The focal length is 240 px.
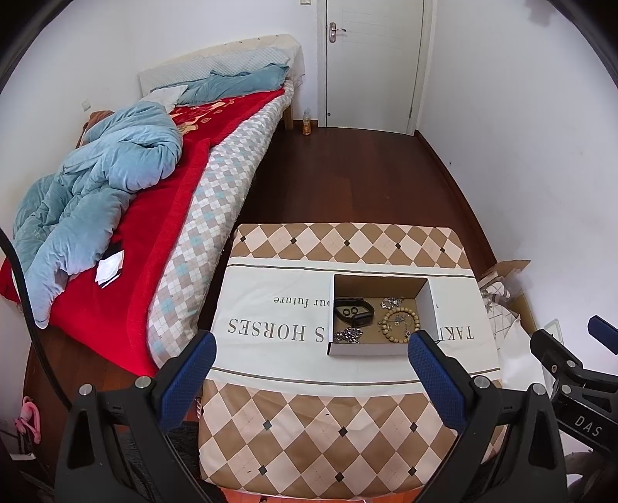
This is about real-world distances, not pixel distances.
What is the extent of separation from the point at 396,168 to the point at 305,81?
43.62 inches

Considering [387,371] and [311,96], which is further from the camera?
[311,96]

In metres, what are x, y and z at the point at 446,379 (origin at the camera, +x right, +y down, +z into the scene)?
(0.052, 0.044, 0.071)

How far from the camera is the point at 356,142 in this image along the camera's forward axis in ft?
5.868

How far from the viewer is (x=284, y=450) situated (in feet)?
0.930

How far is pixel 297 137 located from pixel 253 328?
187.9 cm

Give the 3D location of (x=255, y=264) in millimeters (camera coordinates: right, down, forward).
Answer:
(-119, 5, 498)

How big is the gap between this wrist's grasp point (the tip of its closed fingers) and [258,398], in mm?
290

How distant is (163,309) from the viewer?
407 millimetres

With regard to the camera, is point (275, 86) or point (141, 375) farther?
point (275, 86)

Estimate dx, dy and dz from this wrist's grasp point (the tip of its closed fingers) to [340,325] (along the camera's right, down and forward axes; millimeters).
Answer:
(54, 78, 283)

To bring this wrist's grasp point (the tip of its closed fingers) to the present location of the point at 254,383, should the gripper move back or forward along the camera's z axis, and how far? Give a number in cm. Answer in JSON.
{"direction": "forward", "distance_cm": 22.1}

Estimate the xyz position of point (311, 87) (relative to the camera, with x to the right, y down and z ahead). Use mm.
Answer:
(10, -1522, 1654)

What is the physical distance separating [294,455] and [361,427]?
11.4cm

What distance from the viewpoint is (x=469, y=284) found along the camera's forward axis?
1.494 feet

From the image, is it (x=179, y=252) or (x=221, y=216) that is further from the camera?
(x=221, y=216)

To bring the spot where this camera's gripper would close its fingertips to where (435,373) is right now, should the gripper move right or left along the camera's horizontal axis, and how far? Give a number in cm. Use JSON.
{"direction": "right", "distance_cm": 5.2}

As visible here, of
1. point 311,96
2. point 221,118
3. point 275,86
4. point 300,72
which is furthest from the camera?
point 311,96

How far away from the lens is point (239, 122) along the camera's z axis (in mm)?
933

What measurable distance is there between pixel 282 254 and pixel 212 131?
2.582 feet

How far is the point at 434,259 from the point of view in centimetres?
49.8

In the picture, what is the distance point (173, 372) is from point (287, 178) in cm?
150.7

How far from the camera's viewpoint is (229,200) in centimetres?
64.7

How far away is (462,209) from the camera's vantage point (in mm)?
1259

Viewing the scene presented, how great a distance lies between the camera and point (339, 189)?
138.0cm

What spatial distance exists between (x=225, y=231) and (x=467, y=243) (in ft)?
4.020

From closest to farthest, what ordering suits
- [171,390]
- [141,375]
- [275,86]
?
[171,390] → [141,375] → [275,86]
